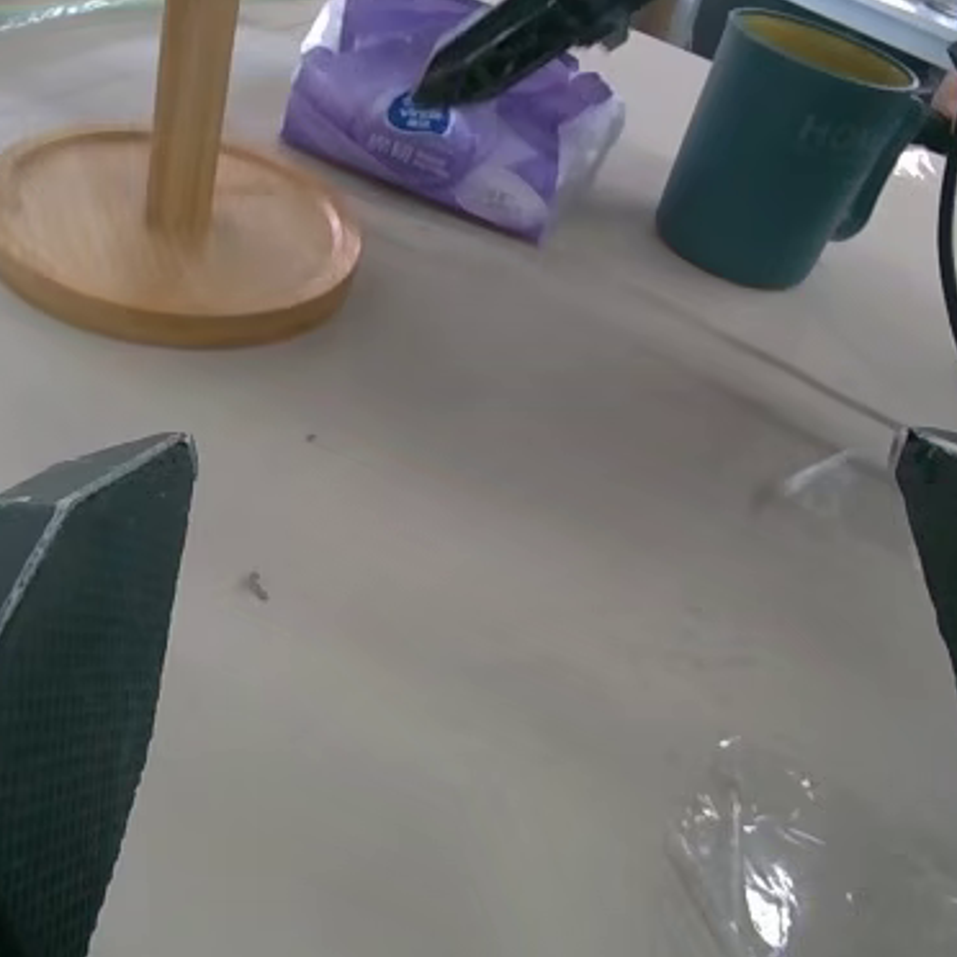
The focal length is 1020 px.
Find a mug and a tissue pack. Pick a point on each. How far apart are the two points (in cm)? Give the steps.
Mug: pixel (783, 145), depth ~ 38.4 cm
Tissue pack: pixel (443, 122), depth ~ 38.4 cm
Offset across the image ~ 12.9 cm
Depth offset = 38.4 - 38.4 = 0.0 cm
Distance = sqrt(offset across the image**2 + depth offset**2) = sqrt(12.9**2 + 0.0**2) = 12.9 cm
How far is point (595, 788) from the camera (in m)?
0.207
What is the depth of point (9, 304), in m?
0.284
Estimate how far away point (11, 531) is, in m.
0.071
